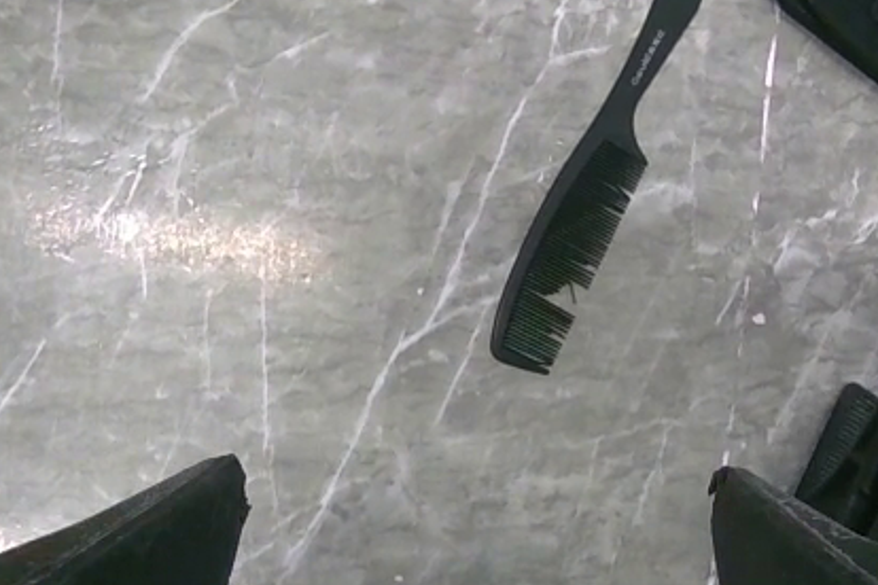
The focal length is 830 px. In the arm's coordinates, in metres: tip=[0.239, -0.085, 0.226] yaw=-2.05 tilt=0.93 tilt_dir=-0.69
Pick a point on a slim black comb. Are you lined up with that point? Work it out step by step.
Slim black comb: pixel (584, 206)
Going straight down, the gripper lands at: (364, 429)
Gap right in the picture ≈ 0.097 m
Gap up in the picture ≈ 0.102 m
Picture right, in the arm's axes = (cos(yaw), sin(yaw)) = (cos(-2.05), sin(-2.05)) = (-0.461, -0.887)
Picture up, in the arm's axes = (-sin(yaw), cos(yaw)) = (0.887, -0.461)
Move = gap right × picture right + gap up × picture up = 0.097 × (-0.461, -0.887) + 0.102 × (0.887, -0.461) = (0.046, -0.133) m
Target = tip + move = (0.239, -0.085) + (0.046, -0.133) = (0.285, -0.218) m
Distance to move = √(0.046² + (-0.133)²) = 0.141 m
Lined up (within 0.02 m)? 0.141 ≥ 0.02, so no
